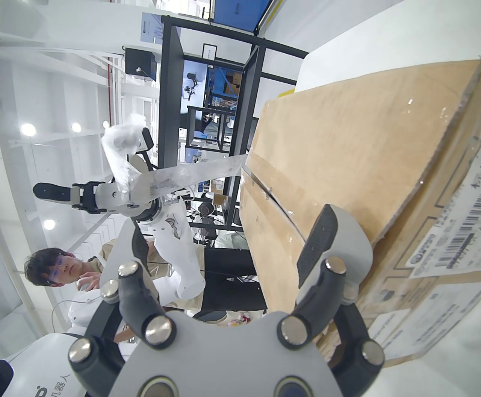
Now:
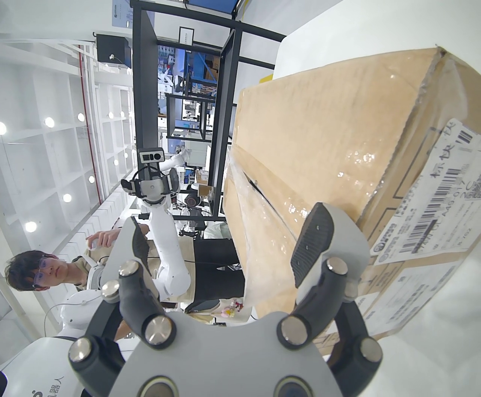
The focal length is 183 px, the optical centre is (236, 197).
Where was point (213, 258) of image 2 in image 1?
[222, 268]
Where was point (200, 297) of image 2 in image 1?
[207, 307]
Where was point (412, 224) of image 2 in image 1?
[450, 236]
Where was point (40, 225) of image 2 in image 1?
[58, 223]
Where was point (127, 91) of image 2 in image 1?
[150, 103]
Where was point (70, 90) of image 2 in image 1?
[97, 98]
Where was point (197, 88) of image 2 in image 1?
[217, 102]
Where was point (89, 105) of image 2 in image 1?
[114, 113]
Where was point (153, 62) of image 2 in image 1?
[179, 75]
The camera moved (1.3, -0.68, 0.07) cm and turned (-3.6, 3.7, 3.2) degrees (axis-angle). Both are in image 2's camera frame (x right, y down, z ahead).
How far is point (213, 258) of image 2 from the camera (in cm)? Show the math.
In image 1: (222, 268)
Lens distortion: small
Corrected for the turn = (222, 268) rotated by (3.6, -3.7, -3.2) degrees = (214, 256)
Disparity in y = 256 - 258 = -2 px, too small to triangulate
Depth by eye ≈ 90.6 cm
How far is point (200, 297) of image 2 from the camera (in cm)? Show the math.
In image 1: (207, 307)
Lens distortion: small
Corrected for the turn = (207, 307) rotated by (3.6, -3.7, -3.2) degrees = (202, 295)
Disparity in x = 202 - 200 = 2 px, too small to triangulate
Depth by eye ≈ 84.8 cm
